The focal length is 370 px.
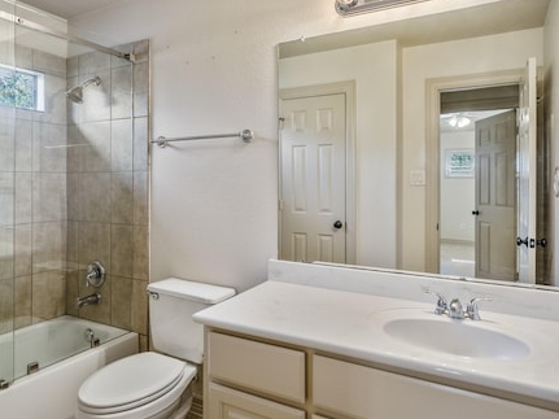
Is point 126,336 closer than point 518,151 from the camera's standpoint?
No

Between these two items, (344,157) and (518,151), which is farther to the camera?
(344,157)

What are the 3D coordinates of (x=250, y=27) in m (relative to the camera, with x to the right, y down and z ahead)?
(-0.15, -0.93, 1.85)

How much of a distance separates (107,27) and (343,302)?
2256 mm

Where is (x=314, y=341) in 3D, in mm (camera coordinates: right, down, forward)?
(105, 396, 1154)

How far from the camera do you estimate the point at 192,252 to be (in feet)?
6.91

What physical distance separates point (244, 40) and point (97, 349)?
6.15ft

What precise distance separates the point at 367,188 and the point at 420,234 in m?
0.29

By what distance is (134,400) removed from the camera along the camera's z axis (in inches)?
60.8

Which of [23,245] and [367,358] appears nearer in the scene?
[367,358]

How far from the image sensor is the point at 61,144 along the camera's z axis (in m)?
2.39

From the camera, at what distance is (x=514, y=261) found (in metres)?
1.42

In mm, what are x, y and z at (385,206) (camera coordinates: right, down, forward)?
(457, -15, 1609)

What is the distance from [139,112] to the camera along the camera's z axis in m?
2.25

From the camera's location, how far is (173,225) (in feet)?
7.11

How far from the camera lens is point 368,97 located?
5.22 ft

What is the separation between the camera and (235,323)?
4.25ft

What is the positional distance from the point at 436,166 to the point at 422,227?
26 cm

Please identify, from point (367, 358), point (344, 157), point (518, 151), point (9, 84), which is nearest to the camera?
point (367, 358)

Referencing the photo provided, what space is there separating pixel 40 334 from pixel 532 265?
2.60 m

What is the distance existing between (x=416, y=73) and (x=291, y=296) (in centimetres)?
107

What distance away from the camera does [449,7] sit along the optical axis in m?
1.42

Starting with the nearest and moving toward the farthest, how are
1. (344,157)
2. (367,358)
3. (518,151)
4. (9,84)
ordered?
(367,358) → (518,151) → (344,157) → (9,84)
